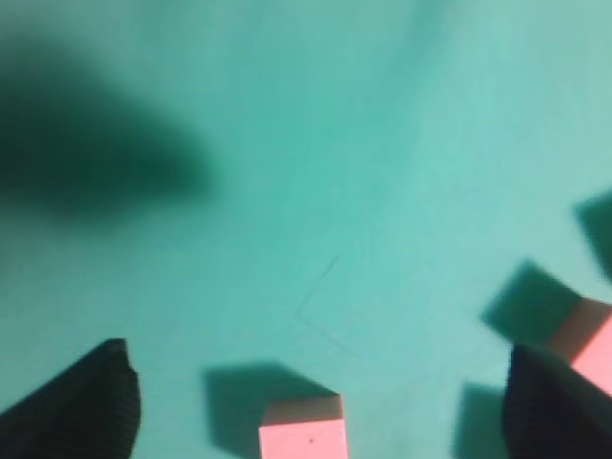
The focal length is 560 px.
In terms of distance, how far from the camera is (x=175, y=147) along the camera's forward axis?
0.240m

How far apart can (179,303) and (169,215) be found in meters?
0.038

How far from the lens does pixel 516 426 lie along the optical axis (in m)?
0.111

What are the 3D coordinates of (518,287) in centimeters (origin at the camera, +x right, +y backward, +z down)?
(8.8, -23.3, 2.4)

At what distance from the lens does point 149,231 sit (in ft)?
0.793

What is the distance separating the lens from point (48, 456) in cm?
8.4

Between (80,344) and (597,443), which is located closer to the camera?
(597,443)

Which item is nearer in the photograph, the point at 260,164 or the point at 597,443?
the point at 597,443

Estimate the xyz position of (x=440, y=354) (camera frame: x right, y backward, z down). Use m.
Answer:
(0.056, -0.236, 0.052)

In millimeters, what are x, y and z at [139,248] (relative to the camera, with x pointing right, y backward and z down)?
(-70, -242, 8)

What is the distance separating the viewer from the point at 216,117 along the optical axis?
0.238 metres

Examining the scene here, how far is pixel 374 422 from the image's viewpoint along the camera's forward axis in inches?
9.40

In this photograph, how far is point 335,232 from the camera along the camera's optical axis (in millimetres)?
237

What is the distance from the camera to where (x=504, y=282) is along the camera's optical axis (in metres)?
0.234

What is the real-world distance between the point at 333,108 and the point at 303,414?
0.405 feet

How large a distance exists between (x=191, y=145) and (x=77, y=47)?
0.208ft

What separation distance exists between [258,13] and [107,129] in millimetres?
81

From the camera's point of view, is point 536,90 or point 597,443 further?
point 536,90

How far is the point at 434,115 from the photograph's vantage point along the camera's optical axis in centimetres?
23.4

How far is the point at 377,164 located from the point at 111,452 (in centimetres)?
16.0

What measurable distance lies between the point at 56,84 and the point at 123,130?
34 mm
